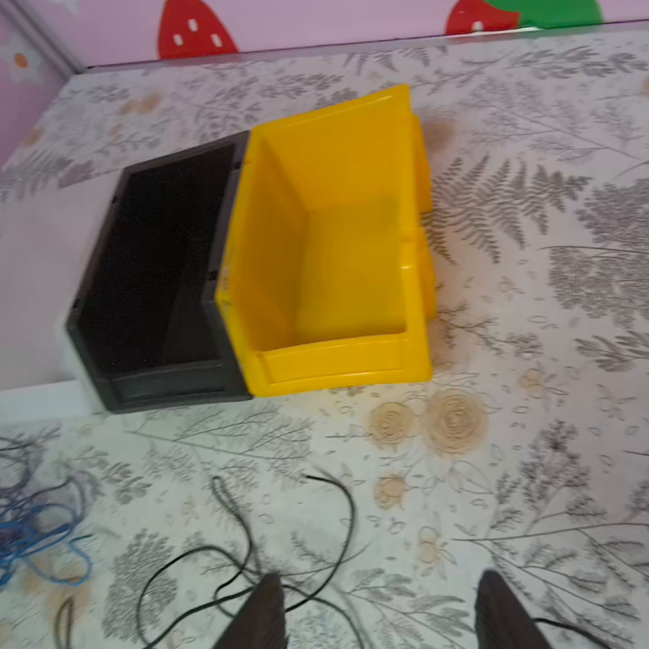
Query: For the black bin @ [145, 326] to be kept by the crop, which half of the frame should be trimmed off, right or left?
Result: Right.
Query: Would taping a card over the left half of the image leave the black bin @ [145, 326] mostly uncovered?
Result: No.
